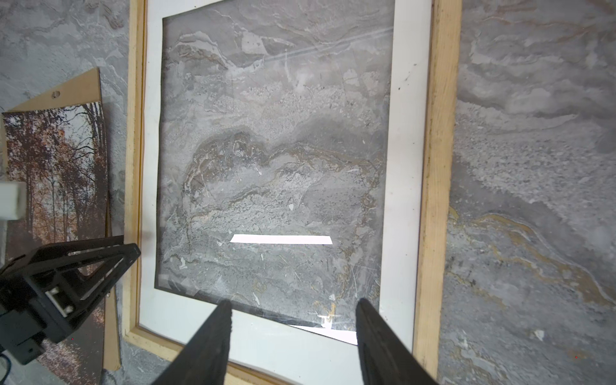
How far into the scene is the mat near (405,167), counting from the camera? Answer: Approximately 17.5 centimetres.
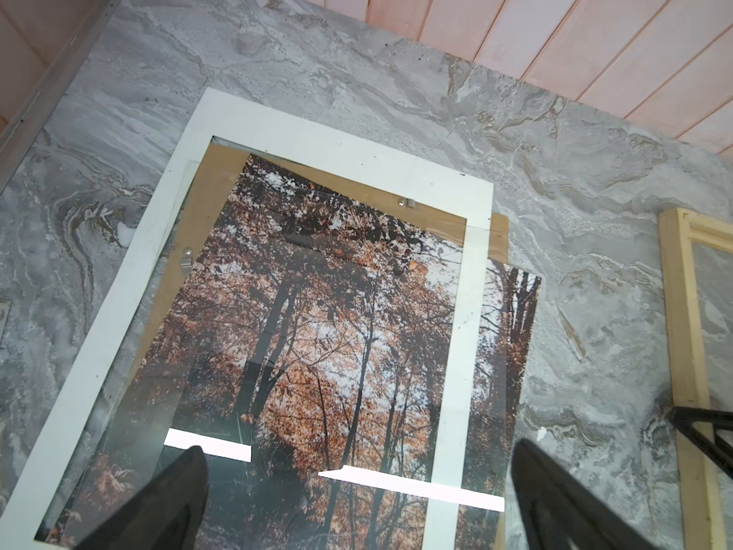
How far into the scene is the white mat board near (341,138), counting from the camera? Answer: Approximately 31.3 centimetres.
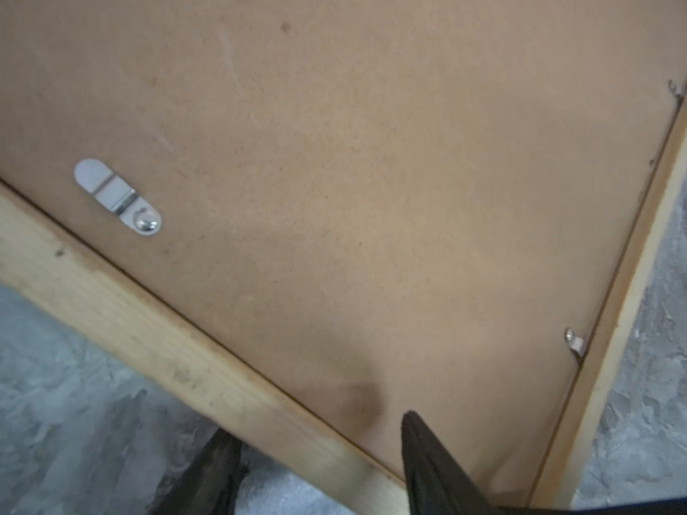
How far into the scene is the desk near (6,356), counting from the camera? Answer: Approximately 7.0 centimetres.
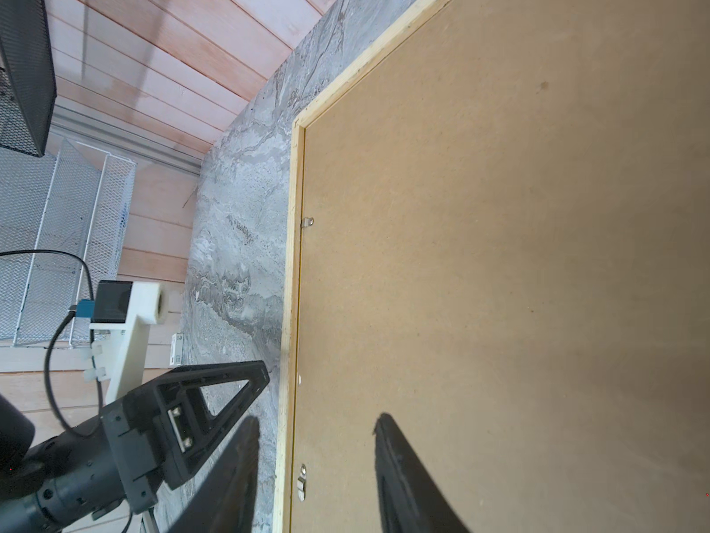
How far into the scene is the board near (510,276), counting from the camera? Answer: Approximately 15.8 centimetres.
